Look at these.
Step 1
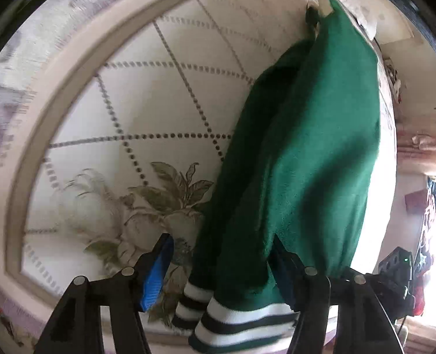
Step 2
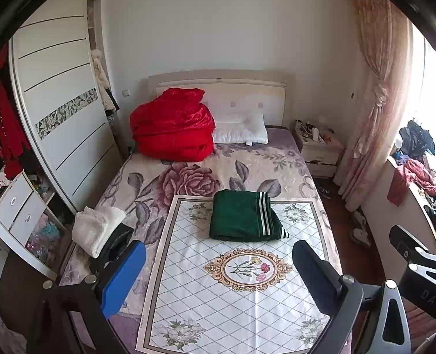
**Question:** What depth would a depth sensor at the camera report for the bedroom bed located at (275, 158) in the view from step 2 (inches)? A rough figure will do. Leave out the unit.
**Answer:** 49

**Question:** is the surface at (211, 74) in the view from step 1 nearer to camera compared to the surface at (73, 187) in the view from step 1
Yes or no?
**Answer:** No

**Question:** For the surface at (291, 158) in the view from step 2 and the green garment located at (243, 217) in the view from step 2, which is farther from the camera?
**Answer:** surface at (291, 158) in the view from step 2

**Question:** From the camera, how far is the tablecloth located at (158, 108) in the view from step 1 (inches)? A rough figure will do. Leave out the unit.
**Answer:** 5

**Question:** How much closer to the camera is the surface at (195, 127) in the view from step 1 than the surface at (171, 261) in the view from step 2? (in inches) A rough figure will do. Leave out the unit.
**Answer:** 20

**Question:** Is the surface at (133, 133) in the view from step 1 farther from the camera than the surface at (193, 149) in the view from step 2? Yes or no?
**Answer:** No

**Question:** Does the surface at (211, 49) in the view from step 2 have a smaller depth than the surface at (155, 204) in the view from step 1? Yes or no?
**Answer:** No

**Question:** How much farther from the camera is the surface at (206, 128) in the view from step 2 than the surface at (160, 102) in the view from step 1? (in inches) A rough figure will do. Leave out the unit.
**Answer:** 43

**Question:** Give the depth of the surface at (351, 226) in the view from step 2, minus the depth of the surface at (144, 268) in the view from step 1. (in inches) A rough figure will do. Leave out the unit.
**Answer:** 53

